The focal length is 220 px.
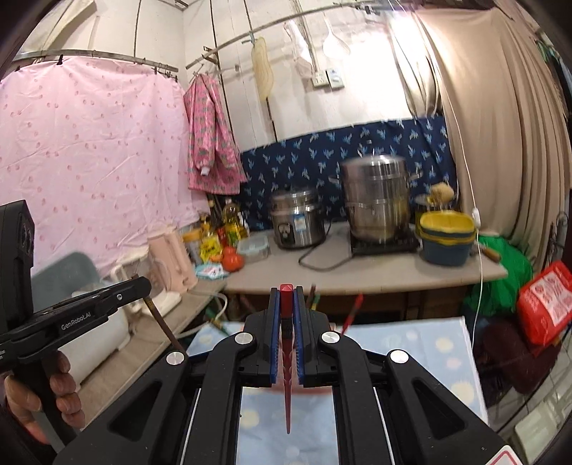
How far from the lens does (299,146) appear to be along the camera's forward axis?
109.8cm

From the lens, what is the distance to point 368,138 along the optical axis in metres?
0.980

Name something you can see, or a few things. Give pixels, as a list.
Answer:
- red chopstick [287,358]

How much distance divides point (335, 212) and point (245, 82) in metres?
1.002

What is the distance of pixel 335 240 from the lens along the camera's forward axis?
1.039 metres

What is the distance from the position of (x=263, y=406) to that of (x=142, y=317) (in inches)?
21.34

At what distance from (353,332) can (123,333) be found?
0.660 m

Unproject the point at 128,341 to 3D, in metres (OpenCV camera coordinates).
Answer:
(-0.498, 0.315, 0.511)

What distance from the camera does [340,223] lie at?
1.261 m

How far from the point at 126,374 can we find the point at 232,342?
59.0cm

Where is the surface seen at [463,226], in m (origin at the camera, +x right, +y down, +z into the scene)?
(0.643, -0.050, 0.622)

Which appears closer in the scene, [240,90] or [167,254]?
[167,254]

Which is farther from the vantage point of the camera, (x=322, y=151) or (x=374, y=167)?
(x=322, y=151)

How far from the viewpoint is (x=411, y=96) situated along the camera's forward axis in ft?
2.848

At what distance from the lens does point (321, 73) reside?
0.965 metres

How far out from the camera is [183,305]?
0.683 meters

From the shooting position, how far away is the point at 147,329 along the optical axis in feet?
1.858

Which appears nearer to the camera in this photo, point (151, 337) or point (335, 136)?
point (151, 337)
